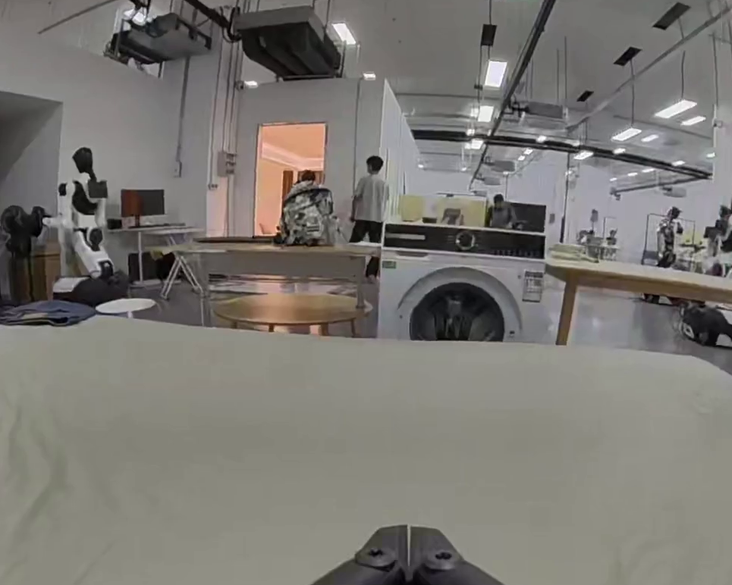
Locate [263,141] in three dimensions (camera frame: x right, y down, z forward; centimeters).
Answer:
(-171.6, -252.6, 684.2)

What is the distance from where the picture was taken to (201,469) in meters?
0.450

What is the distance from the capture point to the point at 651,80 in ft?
20.898

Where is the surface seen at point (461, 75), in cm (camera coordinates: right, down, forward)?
(173.7, -422.5, 756.0)

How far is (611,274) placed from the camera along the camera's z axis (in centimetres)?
138.2

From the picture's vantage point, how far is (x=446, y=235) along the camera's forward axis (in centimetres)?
147.1

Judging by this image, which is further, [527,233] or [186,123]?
[186,123]

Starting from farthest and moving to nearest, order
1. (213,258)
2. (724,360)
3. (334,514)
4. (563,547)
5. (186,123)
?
(186,123)
(724,360)
(213,258)
(334,514)
(563,547)

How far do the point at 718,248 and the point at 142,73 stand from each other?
7.502m

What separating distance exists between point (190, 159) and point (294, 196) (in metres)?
4.995

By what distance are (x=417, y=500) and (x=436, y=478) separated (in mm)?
48

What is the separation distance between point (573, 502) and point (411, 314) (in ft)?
3.850

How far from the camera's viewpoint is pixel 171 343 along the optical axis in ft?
3.047

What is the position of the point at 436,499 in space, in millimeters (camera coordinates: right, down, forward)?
(72, 217, 412)

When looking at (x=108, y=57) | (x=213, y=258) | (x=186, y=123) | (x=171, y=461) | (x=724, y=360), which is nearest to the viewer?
(x=171, y=461)

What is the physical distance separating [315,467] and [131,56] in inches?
271.35

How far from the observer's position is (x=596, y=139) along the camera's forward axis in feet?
24.039

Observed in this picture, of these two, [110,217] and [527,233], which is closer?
[527,233]

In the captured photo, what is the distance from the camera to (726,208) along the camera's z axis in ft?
12.523

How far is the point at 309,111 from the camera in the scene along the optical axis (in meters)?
6.358

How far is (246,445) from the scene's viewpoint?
0.512m

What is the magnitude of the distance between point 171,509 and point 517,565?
339 millimetres

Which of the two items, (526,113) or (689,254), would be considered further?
(526,113)
